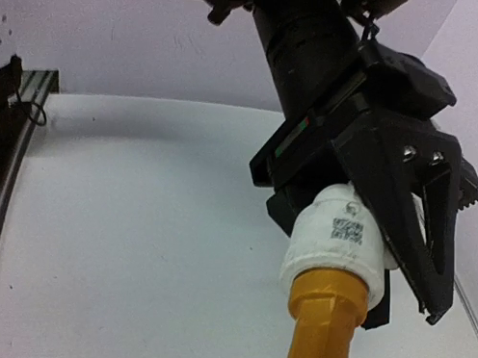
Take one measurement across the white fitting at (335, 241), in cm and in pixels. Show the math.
Actual size ≈ 3.4 cm
Edges: (292, 232), (384, 252)
Size in the image = √((384 − 292)² + (252 − 232)²) = 94 px
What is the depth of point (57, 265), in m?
0.327
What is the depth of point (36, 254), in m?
0.323
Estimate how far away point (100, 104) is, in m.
0.517
